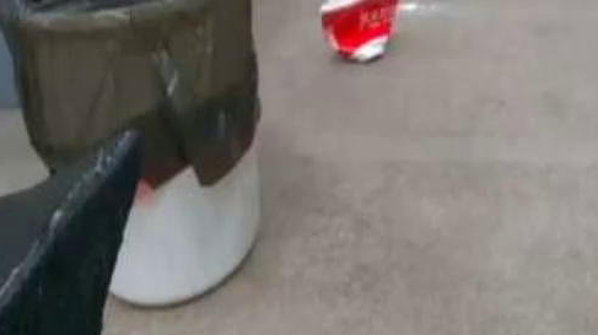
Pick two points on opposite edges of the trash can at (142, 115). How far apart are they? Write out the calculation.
Physical size ≈ 21.5 cm
Endpoints: (33, 144), (257, 86)
Size in the image = √((257 - 33)² + (144 - 86)²) = 231 px
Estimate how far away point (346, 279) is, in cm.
63.0
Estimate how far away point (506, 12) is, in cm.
109.9
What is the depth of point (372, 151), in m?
0.809
